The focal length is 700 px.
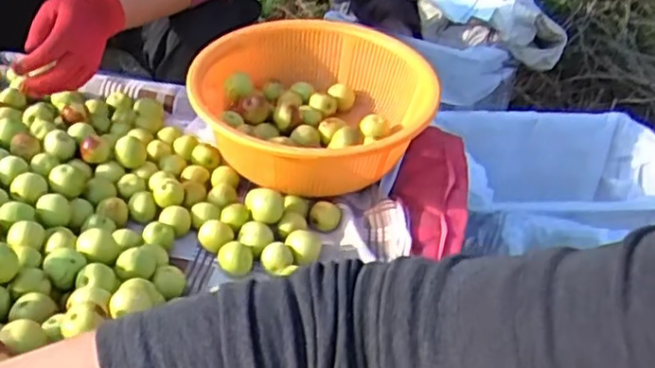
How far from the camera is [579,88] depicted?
1.98 metres

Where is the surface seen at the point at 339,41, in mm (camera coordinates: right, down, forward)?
(13, -172, 840)

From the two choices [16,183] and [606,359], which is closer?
[606,359]

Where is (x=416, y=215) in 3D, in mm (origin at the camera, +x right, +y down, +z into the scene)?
(89, 32, 719)

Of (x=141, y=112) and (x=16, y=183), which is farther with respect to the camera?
(x=141, y=112)

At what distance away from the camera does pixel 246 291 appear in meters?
0.31

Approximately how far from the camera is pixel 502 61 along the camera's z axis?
1568 millimetres

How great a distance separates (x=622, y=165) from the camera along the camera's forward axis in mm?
1294

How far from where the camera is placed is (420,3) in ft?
5.17

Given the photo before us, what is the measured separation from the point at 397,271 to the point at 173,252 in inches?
15.98

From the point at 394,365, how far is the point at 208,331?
7.9 cm

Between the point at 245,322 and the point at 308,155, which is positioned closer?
the point at 245,322

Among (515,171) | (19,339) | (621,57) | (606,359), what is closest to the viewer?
(606,359)

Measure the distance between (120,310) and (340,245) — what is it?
25.8 centimetres

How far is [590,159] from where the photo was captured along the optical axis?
1279 mm

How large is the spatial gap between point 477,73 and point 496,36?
0.316ft

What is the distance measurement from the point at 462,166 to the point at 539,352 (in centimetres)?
55.7

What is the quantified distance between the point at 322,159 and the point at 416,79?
0.622 ft

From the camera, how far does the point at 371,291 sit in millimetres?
301

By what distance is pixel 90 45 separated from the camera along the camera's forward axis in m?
0.77

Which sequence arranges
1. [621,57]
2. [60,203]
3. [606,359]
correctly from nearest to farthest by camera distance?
[606,359] < [60,203] < [621,57]

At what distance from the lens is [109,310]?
0.51m

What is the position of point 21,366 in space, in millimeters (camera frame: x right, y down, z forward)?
(-136, 81, 299)
